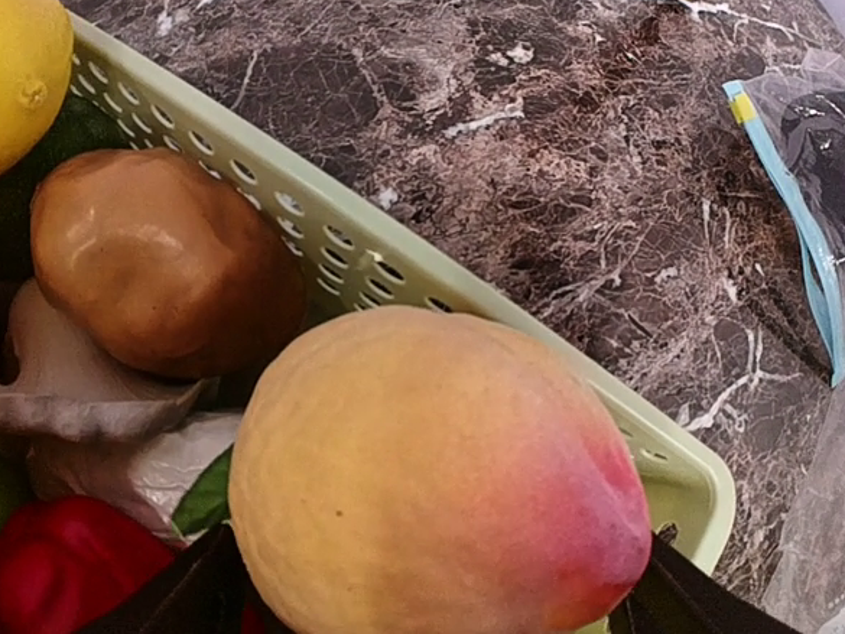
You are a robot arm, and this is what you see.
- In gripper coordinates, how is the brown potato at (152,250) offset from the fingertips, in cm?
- left 5.7 centimeters / up 5.6 centimeters / forward 2.6 centimeters
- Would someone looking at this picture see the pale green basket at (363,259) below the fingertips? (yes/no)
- no
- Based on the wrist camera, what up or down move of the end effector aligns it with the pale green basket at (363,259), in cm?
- up 4.5 centimeters
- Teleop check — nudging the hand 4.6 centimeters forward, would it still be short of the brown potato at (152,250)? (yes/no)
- no
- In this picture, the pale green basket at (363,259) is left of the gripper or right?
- left
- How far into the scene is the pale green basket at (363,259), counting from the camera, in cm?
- 11.9 centimeters
